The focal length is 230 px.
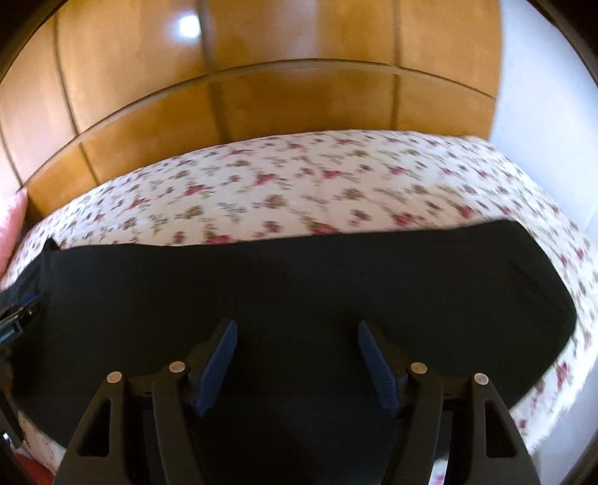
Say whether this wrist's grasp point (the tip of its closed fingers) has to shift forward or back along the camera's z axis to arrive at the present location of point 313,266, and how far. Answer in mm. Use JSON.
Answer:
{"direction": "forward", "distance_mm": 25}

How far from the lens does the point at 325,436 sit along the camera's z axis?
0.083 m

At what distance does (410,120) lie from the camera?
0.438m

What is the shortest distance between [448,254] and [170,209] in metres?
0.309

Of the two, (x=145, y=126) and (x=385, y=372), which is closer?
(x=385, y=372)

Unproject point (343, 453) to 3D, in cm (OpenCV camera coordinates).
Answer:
(2.2, 9.1, 7.7)

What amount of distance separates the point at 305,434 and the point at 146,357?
0.344ft

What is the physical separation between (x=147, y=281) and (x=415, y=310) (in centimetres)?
19.3

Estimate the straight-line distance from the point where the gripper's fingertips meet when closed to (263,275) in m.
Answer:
0.041

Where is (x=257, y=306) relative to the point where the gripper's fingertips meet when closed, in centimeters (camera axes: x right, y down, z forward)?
(-2.5, -0.8, 0.6)

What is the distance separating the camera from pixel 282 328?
12.5 cm

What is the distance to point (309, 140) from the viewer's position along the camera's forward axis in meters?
0.371

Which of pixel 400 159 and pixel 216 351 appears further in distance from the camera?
pixel 400 159

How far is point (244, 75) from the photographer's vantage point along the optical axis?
1.097 ft

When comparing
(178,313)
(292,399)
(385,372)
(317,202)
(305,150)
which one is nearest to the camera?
(385,372)

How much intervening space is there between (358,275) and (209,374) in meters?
0.110

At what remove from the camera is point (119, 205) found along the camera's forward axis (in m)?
0.284

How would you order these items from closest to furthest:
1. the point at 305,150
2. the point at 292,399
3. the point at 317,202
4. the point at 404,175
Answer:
the point at 292,399 → the point at 317,202 → the point at 404,175 → the point at 305,150

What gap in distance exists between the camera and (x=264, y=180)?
0.283m

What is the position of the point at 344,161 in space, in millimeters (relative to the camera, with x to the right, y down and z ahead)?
(71, -144, 312)

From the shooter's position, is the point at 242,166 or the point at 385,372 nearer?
the point at 385,372

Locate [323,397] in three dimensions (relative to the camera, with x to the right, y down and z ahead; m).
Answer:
(0.013, 0.068, 0.097)

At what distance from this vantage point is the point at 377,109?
41.7cm

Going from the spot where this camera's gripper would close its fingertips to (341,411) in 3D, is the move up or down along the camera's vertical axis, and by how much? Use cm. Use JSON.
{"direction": "down", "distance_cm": 3.7}

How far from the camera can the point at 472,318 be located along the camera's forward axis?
0.393 feet

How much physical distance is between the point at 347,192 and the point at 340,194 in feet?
0.035

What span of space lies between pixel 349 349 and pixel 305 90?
0.473 meters
